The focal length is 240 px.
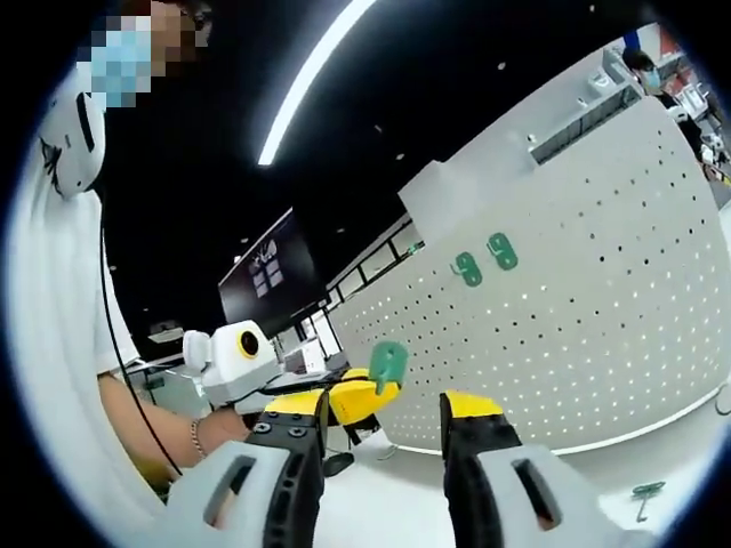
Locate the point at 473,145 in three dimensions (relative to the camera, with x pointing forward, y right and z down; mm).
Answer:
(2427, 1132, -1623)

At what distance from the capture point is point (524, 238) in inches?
9.07

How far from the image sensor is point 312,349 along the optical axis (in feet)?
2.706

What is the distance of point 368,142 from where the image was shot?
7.961ft

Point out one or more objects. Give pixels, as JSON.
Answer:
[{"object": "hook assembly", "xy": [387, 363]}, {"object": "spare green hook", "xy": [648, 492]}]

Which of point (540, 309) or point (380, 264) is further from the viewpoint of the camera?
point (380, 264)

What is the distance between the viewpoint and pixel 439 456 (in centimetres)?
38.3

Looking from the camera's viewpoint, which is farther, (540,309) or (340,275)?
(340,275)

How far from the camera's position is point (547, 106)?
5.290ft

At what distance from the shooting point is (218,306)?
3.997 m

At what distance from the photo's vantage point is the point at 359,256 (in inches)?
193.38

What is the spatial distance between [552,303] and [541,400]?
135 millimetres

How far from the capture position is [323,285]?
70.9 centimetres

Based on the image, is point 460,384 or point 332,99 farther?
point 332,99

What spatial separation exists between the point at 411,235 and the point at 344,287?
85.41 inches

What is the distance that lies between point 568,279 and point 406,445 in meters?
0.483

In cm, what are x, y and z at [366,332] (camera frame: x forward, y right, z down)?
(47.1, -2.6, 10.4)

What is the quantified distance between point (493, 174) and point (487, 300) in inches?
105.48
